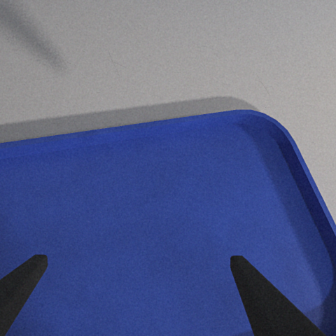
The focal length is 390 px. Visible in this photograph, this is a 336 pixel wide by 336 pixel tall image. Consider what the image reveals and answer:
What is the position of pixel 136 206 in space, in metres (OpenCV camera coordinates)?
(-0.025, 0.031, 0.308)

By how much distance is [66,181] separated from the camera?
305 millimetres

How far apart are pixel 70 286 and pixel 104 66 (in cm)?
20.6

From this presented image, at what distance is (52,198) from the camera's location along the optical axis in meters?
0.296

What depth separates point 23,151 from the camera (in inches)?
11.88

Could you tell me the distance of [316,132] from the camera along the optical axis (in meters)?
0.387

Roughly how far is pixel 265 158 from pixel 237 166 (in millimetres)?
30

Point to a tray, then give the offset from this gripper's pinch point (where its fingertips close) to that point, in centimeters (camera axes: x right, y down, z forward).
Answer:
[145, 229], offset (-0.5, 1.0, 14.7)

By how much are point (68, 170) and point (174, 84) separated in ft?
0.447

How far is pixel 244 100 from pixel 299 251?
15.3cm

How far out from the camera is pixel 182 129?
347mm

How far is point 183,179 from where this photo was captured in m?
0.328

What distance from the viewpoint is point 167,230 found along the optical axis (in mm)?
304

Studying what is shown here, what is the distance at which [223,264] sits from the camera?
0.987ft

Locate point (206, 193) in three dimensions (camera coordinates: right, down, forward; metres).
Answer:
(0.033, 0.021, 0.326)
